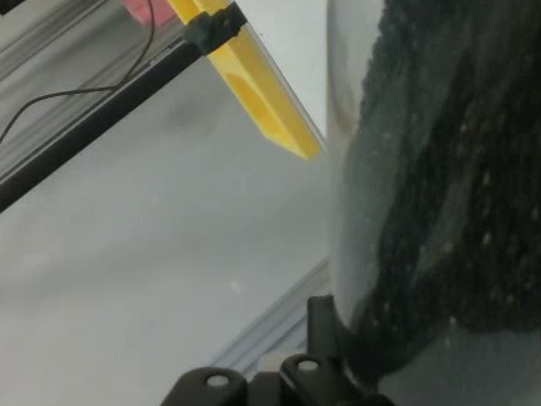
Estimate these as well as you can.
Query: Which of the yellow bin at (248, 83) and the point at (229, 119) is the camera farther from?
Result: point at (229, 119)
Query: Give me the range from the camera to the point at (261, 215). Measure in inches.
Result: 48.6
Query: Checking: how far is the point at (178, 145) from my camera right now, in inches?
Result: 59.4
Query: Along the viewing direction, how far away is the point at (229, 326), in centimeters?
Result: 109.4
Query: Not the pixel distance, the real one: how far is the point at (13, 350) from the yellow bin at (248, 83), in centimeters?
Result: 65.2
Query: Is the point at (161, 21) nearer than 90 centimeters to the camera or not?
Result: No
